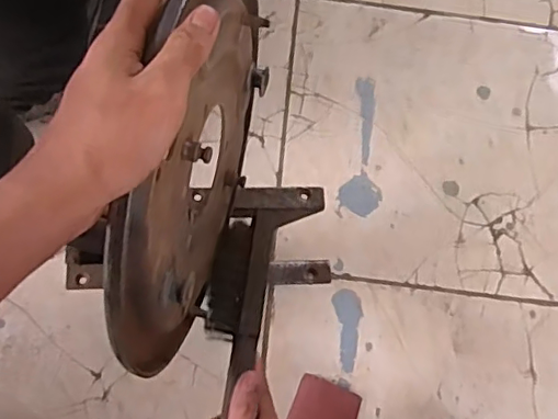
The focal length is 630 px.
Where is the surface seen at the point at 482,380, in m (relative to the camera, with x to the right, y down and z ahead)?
(0.232, 0.194, 0.733)

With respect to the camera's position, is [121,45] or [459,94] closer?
[121,45]

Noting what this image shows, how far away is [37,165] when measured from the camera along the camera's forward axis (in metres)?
0.283

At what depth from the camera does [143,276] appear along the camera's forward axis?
367mm

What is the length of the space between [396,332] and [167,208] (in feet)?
1.429

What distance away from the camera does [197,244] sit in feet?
1.628

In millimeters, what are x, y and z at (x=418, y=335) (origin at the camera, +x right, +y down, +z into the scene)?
(161, 145, 741)

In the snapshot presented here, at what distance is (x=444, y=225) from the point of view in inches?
31.08

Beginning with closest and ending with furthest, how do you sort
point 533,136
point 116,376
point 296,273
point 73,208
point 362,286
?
point 73,208
point 296,273
point 116,376
point 362,286
point 533,136

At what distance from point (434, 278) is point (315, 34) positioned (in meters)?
0.374

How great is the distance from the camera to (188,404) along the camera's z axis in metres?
0.680

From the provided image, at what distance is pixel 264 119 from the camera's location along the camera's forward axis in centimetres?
81.6

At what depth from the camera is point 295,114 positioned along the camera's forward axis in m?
0.830

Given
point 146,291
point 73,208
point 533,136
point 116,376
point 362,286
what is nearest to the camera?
point 73,208

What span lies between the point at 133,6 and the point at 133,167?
90 mm

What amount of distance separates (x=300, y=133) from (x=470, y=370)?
13.90 inches

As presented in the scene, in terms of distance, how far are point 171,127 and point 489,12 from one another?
75.7 centimetres

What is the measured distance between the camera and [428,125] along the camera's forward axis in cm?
84.3

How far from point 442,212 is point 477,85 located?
20.1cm

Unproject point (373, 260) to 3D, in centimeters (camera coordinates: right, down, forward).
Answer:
(11.3, 6.1, 76.4)

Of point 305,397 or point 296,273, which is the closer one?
point 296,273

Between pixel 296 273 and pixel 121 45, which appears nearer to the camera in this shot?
pixel 121 45

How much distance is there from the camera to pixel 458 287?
30.05 inches
